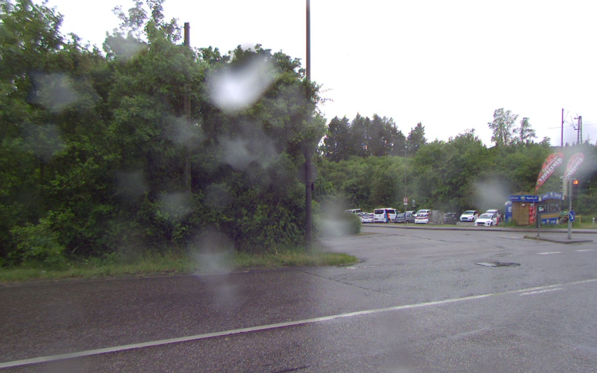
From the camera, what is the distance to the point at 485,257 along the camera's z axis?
12.7 meters

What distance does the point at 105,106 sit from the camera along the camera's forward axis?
1078 cm

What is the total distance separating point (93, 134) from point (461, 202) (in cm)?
5969

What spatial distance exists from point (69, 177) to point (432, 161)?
245ft

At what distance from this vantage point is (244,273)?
10.7 metres

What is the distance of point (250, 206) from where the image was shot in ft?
36.9

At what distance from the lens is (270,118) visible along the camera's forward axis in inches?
408

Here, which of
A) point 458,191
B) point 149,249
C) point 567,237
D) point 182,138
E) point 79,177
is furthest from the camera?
point 458,191

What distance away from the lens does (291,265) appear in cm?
1017

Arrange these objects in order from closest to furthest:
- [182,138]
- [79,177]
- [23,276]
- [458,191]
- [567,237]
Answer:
[23,276] → [79,177] → [182,138] → [567,237] → [458,191]

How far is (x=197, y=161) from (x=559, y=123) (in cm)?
7240

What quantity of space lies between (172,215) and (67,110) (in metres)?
3.39

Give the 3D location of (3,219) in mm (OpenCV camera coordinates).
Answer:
(-6511, 690, 8878)

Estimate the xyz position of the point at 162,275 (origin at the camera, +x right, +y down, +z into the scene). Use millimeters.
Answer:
(-2921, 1826, 8640)

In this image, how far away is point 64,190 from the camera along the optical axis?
32.8 feet

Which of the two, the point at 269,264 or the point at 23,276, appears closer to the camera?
the point at 23,276

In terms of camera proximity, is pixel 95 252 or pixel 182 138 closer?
pixel 95 252

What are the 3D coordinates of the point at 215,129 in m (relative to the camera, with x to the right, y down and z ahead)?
(-2.71, -1.77, 13.38)

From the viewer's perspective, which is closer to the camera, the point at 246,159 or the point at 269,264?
the point at 269,264

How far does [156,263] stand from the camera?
882 cm

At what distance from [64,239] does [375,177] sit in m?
68.0

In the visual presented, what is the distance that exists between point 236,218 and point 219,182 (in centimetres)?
103

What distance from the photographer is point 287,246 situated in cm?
1148
